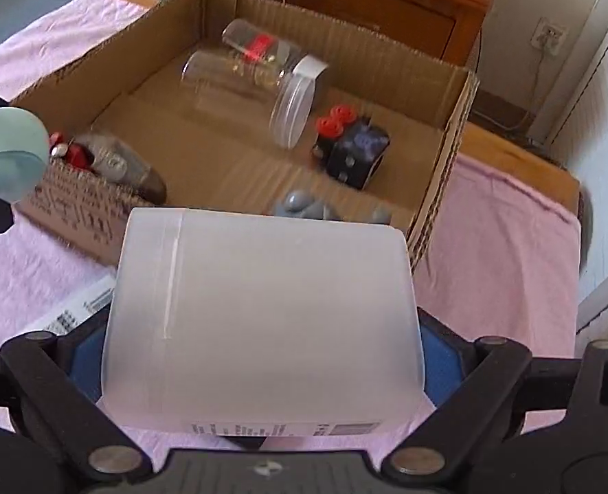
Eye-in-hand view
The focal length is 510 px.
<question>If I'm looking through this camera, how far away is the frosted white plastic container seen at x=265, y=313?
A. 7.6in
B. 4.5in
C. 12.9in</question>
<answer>B</answer>
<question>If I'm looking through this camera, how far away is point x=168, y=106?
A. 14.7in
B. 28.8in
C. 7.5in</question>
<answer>A</answer>
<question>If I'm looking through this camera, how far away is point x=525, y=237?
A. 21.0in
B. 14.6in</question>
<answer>B</answer>
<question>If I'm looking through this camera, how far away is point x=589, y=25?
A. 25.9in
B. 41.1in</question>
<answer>B</answer>
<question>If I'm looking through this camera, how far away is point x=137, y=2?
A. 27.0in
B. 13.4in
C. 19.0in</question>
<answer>C</answer>
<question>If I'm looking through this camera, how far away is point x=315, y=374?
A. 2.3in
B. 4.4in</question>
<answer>B</answer>
